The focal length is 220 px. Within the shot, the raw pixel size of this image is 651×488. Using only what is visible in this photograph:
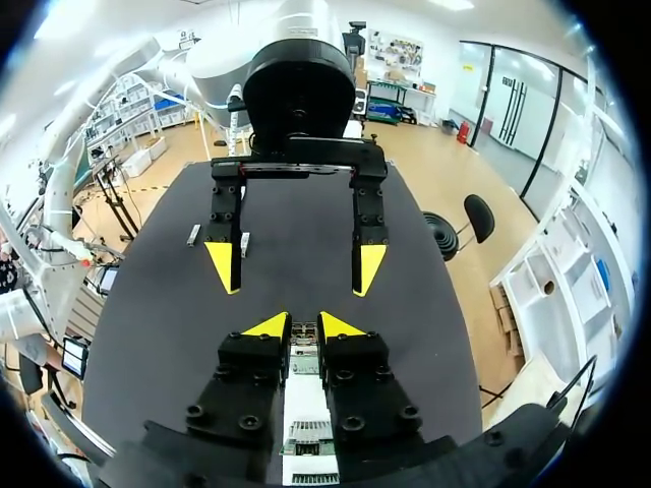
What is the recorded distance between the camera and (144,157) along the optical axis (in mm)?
2163

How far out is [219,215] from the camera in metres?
0.146

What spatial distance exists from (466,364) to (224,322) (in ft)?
1.257

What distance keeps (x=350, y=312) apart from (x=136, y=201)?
247.7 cm

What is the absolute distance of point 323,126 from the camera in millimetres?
135

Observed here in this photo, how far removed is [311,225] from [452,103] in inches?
187.90

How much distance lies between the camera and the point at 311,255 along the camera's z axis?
372 mm

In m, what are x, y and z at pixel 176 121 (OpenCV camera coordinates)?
(-2.755, -2.360, 3.258)

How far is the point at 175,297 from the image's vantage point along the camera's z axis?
0.991 ft

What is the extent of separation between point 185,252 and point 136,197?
7.464ft

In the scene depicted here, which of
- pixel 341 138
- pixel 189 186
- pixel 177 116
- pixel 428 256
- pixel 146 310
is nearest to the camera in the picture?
pixel 341 138

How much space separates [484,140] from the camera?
8.435 ft

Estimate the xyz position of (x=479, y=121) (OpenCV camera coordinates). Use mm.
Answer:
(2974, -2058, 2506)

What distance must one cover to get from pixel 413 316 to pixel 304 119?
309 millimetres

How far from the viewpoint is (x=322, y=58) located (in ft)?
0.275

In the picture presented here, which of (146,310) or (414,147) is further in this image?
(414,147)

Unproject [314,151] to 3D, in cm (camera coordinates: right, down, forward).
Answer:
(0.2, -6.2, 14.9)

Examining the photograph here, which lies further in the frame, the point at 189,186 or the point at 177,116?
the point at 177,116

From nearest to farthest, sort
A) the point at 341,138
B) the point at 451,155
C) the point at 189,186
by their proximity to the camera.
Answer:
the point at 341,138
the point at 189,186
the point at 451,155

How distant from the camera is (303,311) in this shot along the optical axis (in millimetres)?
303

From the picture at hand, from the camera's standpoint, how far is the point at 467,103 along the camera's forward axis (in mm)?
2700

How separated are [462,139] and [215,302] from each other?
4.411 meters
